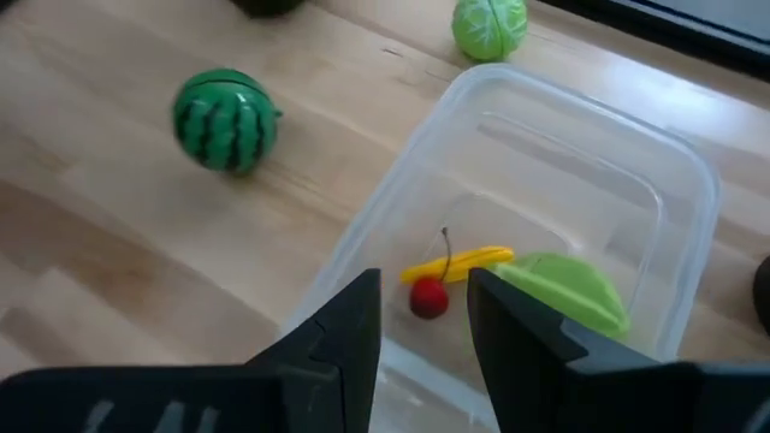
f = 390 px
Which direction, right or left, in the camera's frame, would you tell someone to slide the gripper so it sits level with the tupperware side to side? Answer: right
With y measured upward from the image's bottom edge, which of the small glossy red cherry at 428,296 or the tupperware comes first when sorting by y ascending? Answer: the small glossy red cherry
If the photo is cropped starting at the lower edge, would the tupperware be removed before the small glossy red cherry at 428,296? Answer: no
